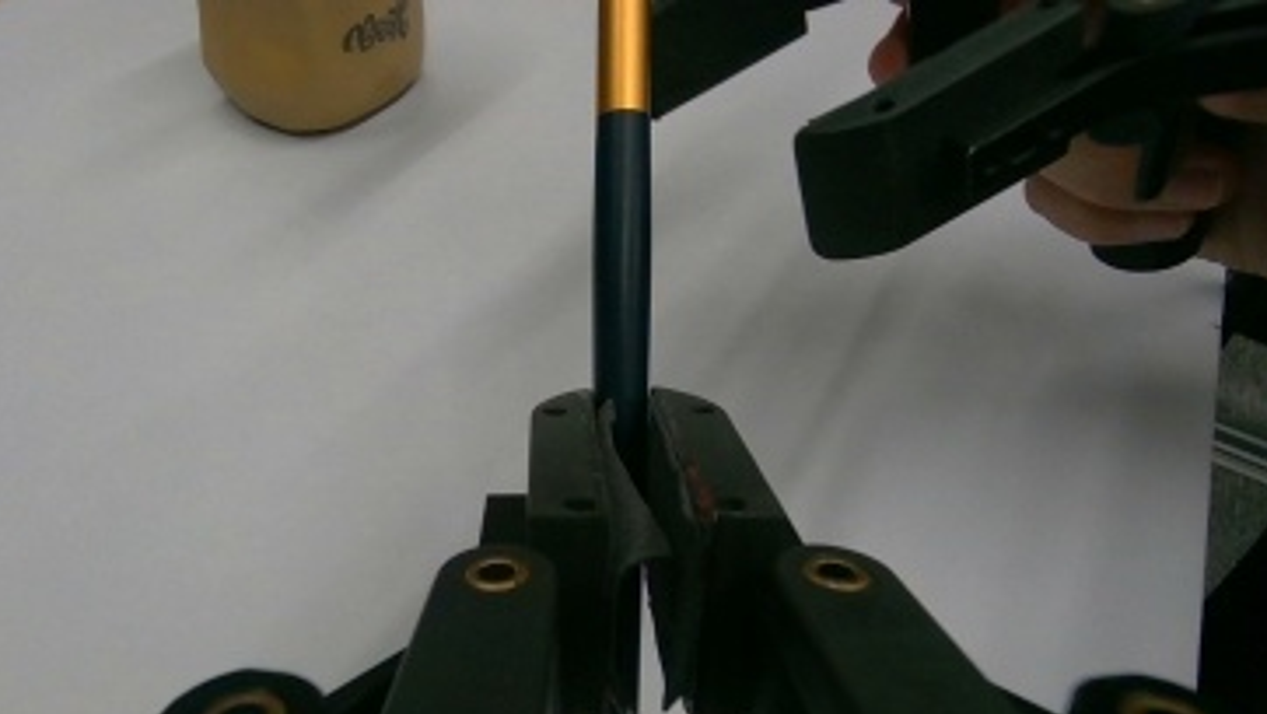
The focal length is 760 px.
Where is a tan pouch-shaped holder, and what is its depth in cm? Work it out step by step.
Position in the image: (313, 61)
Edge pixels: (208, 66), (418, 66)
Span in the image = 418 - 208 = 210 px
True span ≈ 7.8 cm
Distance = focal length · true span / span in the image = 760 · 7.8 / 210 = 28.2 cm
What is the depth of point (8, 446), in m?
0.199
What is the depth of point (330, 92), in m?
0.277
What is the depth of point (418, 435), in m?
0.208
